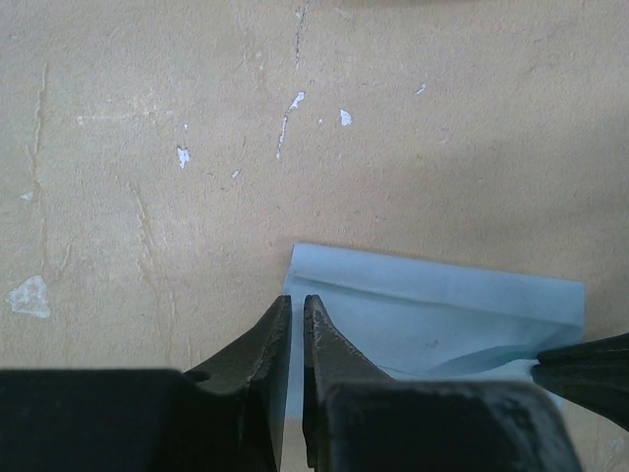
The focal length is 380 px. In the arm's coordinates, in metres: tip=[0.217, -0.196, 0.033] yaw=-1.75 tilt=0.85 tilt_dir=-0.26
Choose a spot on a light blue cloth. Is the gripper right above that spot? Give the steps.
Light blue cloth: at (427, 320)
Where the gripper would land: (296, 297)
Offset right in the picture ~ 0.059 m
Offset up in the picture ~ -0.012 m
Picture right, in the arm's axes = (cos(yaw), sin(yaw)) = (cos(-1.75), sin(-1.75)) = (-0.178, -0.984)
Picture up, in the arm's axes = (-sin(yaw), cos(yaw)) = (0.984, -0.178)
Move = offset right * picture right + offset up * picture up = 0.059 * (-0.178, -0.984) + (-0.012) * (0.984, -0.178) = (-0.022, -0.056) m
New position = tip + move = (0.217, -0.196) + (-0.022, -0.056) = (0.195, -0.252) m
Length of the move = sqrt((-0.022)**2 + (-0.056)**2) = 0.060 m
Lined up (within 0.02 m)? 0.060 >= 0.02, so no
